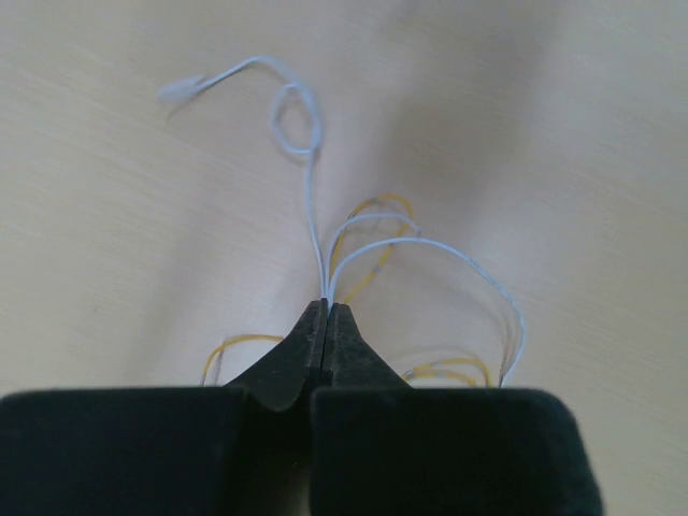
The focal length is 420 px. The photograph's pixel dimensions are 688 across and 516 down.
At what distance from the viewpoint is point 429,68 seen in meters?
0.198

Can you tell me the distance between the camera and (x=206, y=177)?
0.196 metres

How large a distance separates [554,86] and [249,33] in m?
0.147

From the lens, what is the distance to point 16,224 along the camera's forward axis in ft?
0.635

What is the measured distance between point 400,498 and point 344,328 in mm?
84

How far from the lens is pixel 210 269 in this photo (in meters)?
0.196

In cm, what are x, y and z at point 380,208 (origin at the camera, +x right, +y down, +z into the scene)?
(1.5, -2.6, 19.8)

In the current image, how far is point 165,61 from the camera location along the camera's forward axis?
0.195m

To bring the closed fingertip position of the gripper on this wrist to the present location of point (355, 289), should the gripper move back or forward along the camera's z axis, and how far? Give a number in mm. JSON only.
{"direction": "forward", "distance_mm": 49}

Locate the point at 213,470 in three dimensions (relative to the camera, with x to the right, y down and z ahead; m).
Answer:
(-0.010, 0.016, 0.032)

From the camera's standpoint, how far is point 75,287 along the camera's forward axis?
194 mm

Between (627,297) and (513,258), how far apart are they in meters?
0.059

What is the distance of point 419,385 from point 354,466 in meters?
0.178

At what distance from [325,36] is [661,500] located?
275 millimetres

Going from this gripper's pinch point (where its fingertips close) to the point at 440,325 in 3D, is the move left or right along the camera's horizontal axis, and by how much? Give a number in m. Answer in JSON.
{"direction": "right", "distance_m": 0.050}

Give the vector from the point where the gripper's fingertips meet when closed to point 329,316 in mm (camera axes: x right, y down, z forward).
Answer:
(1, -1, -24)

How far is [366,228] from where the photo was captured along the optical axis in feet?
0.649

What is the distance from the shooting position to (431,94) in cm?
19.8

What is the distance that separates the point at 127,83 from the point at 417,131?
138 millimetres

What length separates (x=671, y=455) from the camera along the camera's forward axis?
7.95 inches

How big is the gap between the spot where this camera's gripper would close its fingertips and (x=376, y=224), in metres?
0.063

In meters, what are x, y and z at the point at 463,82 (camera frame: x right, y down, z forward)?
(0.055, -0.086, 0.199)
